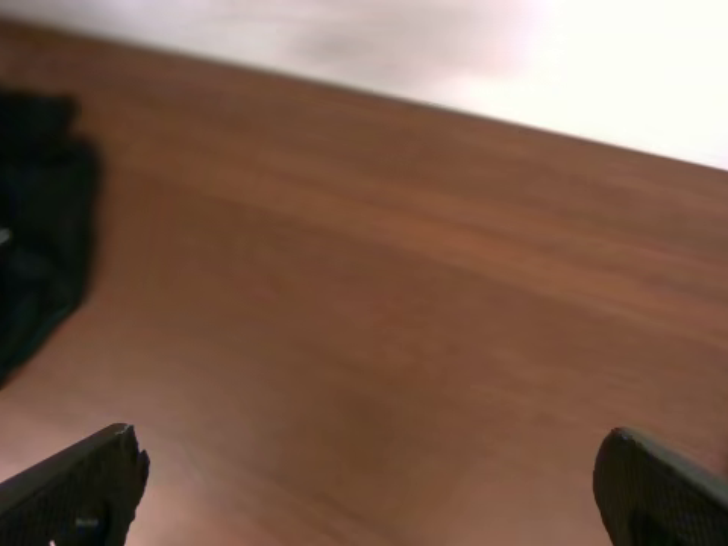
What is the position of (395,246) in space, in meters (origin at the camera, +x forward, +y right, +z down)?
(0.456, 0.029, -0.024)

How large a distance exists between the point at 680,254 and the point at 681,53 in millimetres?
161

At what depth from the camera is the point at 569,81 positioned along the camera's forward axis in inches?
15.16

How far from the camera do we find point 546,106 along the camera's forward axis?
42.6cm

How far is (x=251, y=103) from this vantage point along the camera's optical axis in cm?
53.6

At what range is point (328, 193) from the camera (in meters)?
0.486

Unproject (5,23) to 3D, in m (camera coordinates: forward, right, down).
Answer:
(0.665, -0.486, -0.338)

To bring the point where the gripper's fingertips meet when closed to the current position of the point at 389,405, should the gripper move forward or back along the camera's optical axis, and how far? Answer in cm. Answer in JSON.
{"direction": "forward", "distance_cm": 32.3}

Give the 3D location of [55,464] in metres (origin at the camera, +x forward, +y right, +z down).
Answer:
(0.074, -0.046, 0.029)

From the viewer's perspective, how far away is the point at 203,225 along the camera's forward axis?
50.7cm

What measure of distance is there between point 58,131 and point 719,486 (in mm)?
666

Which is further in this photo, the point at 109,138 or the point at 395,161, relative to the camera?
the point at 109,138

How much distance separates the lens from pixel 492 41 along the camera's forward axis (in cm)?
37.5

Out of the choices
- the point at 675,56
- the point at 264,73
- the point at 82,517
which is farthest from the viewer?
the point at 264,73

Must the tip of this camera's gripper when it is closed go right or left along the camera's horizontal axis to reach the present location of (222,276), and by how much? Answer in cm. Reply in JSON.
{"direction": "left", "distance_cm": 14.0}

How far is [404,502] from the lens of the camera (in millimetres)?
395

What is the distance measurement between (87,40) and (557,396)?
0.680 metres

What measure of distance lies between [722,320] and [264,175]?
0.428 m

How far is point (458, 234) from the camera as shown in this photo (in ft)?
1.463

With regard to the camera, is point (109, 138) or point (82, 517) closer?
point (82, 517)

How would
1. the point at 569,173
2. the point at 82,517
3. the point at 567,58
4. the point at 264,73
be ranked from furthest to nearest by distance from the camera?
1. the point at 264,73
2. the point at 569,173
3. the point at 567,58
4. the point at 82,517

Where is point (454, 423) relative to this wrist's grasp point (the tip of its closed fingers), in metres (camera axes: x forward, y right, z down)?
(0.308, 0.073, 0.089)

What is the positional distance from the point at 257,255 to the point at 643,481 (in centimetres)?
43.5

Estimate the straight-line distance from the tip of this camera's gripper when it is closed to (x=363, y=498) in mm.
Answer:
342

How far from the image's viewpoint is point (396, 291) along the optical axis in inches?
17.48

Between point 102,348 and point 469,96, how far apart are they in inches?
17.07
